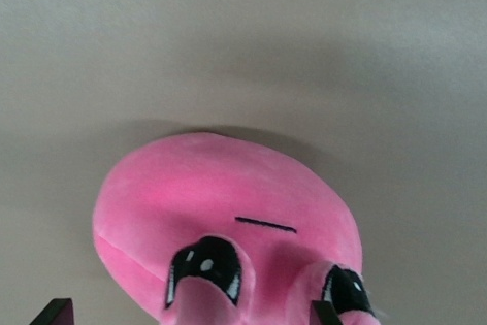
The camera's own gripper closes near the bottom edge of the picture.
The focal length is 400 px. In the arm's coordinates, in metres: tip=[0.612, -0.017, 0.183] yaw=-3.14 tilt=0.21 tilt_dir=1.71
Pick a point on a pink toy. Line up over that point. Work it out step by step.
Pink toy: at (219, 232)
Going straight down, the gripper lands at: (192, 306)
Error right in the image ≈ 0.014 m
Error up in the image ≈ 0.011 m
Image right, in the arm's axes = (cos(yaw), sin(yaw)) = (cos(-3.14), sin(-3.14)) = (-1.000, -0.002)
Image up, in the arm's axes = (-sin(yaw), cos(yaw)) = (0.002, -1.000)
Move = error right * image right + error up * image up = 0.014 * (-1.000, -0.002) + 0.011 * (0.002, -1.000) = (-0.014, -0.011) m
Target = tip + move = (0.612, -0.017) + (-0.014, -0.011) = (0.598, -0.028) m
Distance to move = sqrt((-0.014)^2 + (-0.011)^2) = 0.018 m
Lined up before moving (within 0.02 m)? 0.018 < 0.02, so yes
